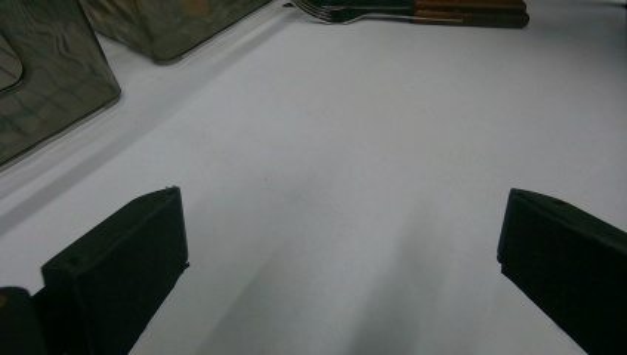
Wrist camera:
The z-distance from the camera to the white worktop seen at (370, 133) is 7.0 inches.
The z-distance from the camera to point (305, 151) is 6.6 inches.
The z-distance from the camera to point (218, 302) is 4.7 inches.
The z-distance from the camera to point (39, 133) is 5.9 inches.
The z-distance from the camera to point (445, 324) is 4.7 inches.
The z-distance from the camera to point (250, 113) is 7.1 inches.
